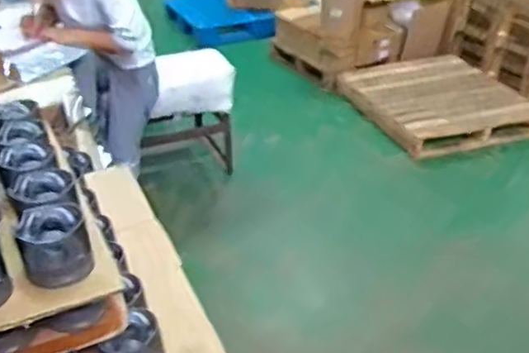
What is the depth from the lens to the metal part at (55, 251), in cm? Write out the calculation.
Edges: (43, 204), (65, 286)
Real size across the line of sight ≈ 11.1 cm
Size in pixels = √((65 - 43)² + (286 - 204)²) = 85 px
Focal length ≈ 580 px
Distance = focal length × real size / size in pixels = 580 × 11.1 / 85 = 75.7 cm
